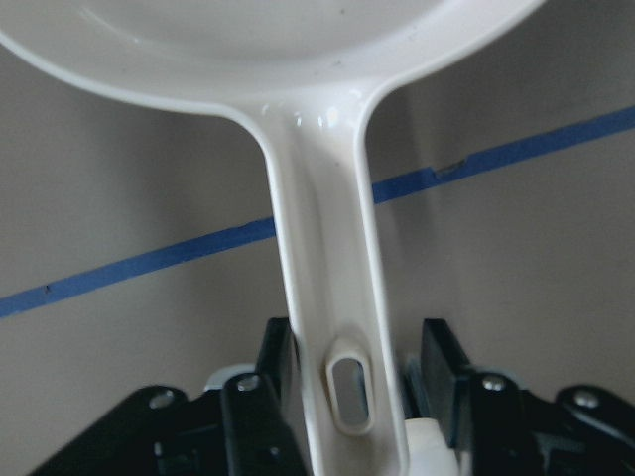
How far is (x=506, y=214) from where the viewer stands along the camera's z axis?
0.708ft

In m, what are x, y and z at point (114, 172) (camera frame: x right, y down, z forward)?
(-0.093, -0.029, 0.206)

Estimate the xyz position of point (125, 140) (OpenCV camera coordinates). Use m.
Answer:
(-0.087, -0.043, 0.203)

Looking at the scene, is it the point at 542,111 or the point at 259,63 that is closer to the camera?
the point at 259,63

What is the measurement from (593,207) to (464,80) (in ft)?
0.282

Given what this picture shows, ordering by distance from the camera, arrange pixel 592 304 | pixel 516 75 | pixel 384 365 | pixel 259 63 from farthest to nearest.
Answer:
pixel 592 304
pixel 516 75
pixel 259 63
pixel 384 365

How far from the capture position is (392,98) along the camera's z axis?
0.204 metres

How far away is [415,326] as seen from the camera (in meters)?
0.228

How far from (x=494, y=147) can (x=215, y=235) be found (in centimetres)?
13.5

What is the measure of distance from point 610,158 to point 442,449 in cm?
15.4

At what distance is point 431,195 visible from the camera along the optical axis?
213mm

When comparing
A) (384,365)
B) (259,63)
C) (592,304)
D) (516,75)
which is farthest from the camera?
(592,304)

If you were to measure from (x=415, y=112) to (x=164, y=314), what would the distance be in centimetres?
15.4

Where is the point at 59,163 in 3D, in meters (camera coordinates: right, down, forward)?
(-0.117, -0.033, 0.204)

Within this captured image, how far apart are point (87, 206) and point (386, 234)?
139 mm

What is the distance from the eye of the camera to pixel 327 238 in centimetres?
15.6

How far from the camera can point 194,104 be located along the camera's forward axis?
0.161m

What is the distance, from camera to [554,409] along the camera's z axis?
10.0cm

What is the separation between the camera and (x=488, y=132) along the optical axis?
20.8 cm

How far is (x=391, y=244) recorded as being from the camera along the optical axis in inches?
8.59

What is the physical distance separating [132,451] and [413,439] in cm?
9.6

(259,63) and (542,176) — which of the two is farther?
(542,176)

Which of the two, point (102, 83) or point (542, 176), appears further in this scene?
point (542, 176)
